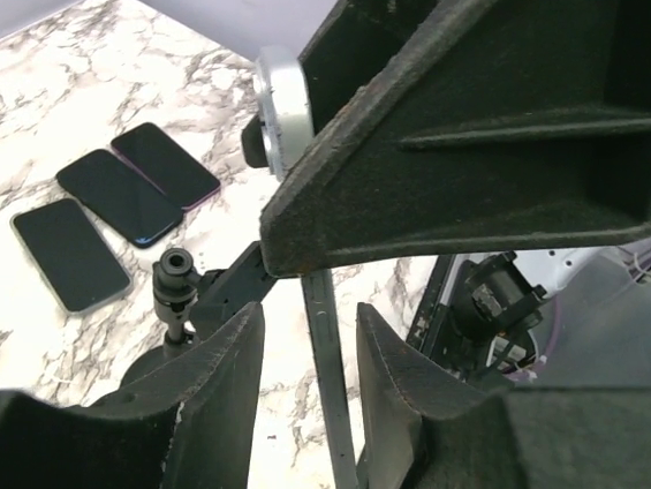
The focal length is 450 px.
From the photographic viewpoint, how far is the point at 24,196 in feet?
1.765

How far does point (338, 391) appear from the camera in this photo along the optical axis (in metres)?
0.123

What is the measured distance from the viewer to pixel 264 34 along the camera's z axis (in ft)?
2.546

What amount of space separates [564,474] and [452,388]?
0.161ft

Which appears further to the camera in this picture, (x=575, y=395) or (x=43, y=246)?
(x=43, y=246)

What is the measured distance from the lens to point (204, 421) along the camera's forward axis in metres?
0.075

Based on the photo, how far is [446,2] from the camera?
8.0cm

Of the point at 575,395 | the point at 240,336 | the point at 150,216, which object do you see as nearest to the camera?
the point at 575,395

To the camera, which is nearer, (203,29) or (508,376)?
(508,376)

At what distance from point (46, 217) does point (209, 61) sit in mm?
382

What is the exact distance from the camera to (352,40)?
0.506ft

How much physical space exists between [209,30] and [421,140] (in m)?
0.849

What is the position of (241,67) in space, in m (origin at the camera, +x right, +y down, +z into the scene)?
(-0.142, -0.299, 0.770)

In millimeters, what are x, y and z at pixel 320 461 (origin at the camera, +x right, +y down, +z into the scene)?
(-5, 225, 461)

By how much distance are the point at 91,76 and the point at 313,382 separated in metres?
0.547

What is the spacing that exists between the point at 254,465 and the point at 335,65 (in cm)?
40.9

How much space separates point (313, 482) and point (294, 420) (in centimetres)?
6.4

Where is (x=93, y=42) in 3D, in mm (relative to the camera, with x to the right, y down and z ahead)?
(-362, -316, 712)

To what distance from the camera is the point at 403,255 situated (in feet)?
0.316

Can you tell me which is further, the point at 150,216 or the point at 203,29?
the point at 203,29

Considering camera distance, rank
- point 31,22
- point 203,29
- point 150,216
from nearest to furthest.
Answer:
point 150,216
point 31,22
point 203,29

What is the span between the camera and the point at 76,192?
21.56 inches

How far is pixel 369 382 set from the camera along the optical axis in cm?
9.9
